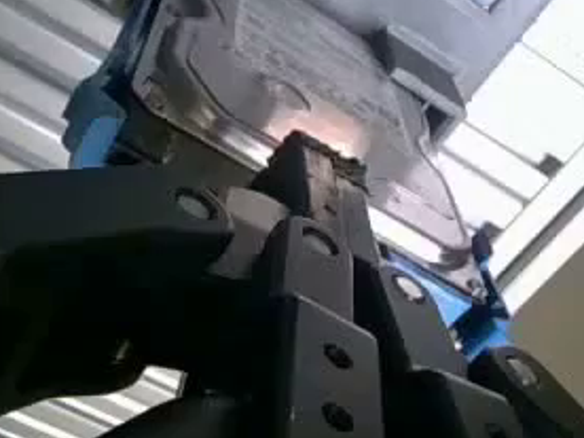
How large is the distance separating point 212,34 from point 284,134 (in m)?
0.041

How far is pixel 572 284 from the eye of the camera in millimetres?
1355

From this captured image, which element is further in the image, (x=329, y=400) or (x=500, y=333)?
(x=500, y=333)

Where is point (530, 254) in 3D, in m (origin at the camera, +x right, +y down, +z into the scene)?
(0.111, 0.017, 0.388)

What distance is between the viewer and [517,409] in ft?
0.347

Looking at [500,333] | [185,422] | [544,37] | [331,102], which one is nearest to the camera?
[185,422]

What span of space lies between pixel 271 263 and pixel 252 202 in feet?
0.069

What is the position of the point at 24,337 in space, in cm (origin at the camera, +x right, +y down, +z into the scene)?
(-2.9, 1.3, 9.1)

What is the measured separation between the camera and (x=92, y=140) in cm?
16.8

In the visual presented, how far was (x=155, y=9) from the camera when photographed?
0.723 ft

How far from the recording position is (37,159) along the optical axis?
35.5cm

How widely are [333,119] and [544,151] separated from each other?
17.1 cm

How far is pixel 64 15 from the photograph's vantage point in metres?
0.321

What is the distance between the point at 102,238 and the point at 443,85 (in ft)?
0.768

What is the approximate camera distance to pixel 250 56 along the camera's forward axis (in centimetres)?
22.1

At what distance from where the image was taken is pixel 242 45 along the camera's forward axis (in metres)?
0.223

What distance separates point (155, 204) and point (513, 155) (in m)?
0.282

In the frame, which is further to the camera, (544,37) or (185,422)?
(544,37)

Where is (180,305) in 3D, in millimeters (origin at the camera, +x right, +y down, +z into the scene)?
(-14, 11, 103)

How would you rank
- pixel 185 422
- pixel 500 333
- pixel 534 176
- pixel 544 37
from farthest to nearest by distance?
1. pixel 534 176
2. pixel 544 37
3. pixel 500 333
4. pixel 185 422

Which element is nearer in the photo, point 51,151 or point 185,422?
point 185,422

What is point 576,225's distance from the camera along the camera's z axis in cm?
37.6

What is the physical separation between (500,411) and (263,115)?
0.117 m
